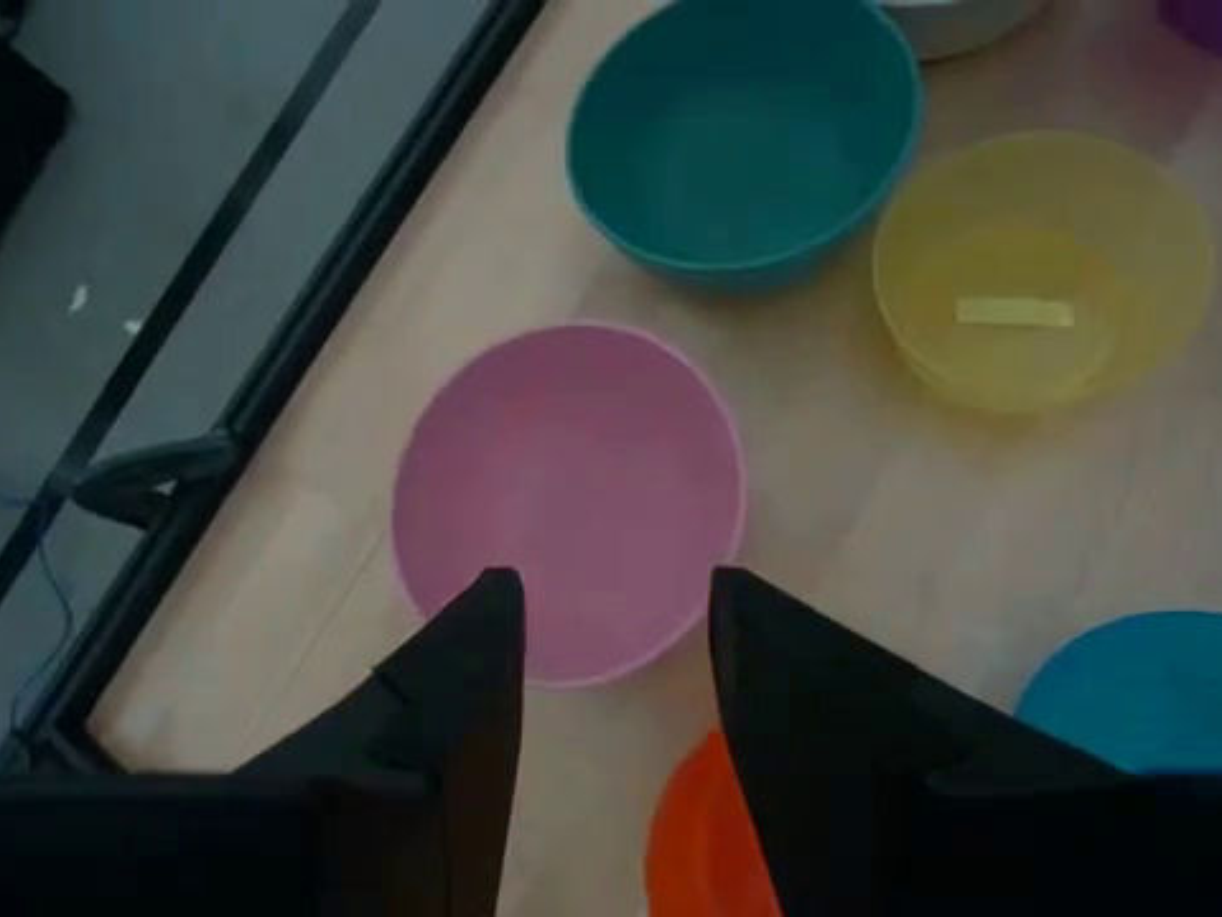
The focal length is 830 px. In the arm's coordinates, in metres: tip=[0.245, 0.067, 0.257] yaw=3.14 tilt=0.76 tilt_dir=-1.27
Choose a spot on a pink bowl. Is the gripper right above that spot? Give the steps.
Pink bowl: pixel (566, 497)
Spot straight below the gripper: (754, 729)
Gap right in the image: about -0.075 m
Gap up in the image: about 0.104 m
Image right, in the arm's axes = (cos(yaw), sin(yaw)) = (cos(3.14), sin(3.14)) = (-1.000, 0.002)
Image up, in the arm's axes = (-sin(yaw), cos(yaw)) = (-0.002, -1.000)
Move = gap right * image right + gap up * image up = -0.075 * (-1.000, 0.002) + 0.104 * (-0.002, -1.000) = (0.075, -0.104) m
Target = tip + move = (0.245, 0.067) + (0.075, -0.104) = (0.320, -0.037) m
Distance to move = sqrt(0.075^2 + (-0.104)^2) = 0.128 m
Lined up (within 0.02 m)? 0.128 >= 0.02, so no
